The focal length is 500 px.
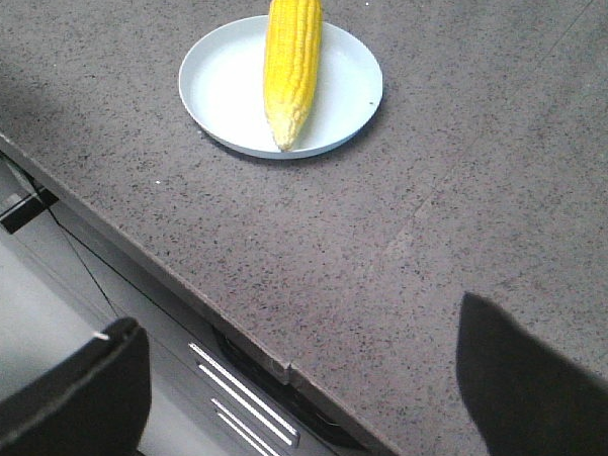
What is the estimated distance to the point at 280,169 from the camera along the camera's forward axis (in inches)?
16.27

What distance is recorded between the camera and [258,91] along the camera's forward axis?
1.503 feet

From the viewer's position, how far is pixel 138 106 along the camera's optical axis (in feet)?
1.461

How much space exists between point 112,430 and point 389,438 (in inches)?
9.55

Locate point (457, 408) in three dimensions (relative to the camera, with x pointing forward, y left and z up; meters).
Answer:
(0.316, -0.095, -0.112)

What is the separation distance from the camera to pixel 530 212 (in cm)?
40.2

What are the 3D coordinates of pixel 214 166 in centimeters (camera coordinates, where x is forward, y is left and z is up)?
(41.2, 7.4, 5.1)

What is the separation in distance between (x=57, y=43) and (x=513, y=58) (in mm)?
456

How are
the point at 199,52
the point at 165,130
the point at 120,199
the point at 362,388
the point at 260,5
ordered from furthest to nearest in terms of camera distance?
1. the point at 260,5
2. the point at 199,52
3. the point at 165,130
4. the point at 120,199
5. the point at 362,388

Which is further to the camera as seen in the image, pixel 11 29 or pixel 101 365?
pixel 11 29

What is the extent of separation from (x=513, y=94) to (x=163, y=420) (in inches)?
37.69

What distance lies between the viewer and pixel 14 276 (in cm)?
125.8

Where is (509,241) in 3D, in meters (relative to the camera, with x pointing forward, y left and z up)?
(0.386, -0.157, -0.010)

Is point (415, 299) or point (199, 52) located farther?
point (199, 52)

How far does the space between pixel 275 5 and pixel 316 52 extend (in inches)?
2.61

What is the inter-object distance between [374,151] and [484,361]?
0.340 m

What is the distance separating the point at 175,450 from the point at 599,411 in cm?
112.3

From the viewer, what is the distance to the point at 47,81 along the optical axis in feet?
1.497

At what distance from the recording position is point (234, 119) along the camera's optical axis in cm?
43.7

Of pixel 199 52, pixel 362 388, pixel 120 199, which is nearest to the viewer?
pixel 362 388

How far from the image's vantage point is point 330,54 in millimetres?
487

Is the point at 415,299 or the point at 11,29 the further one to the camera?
the point at 11,29

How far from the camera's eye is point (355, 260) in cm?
37.0
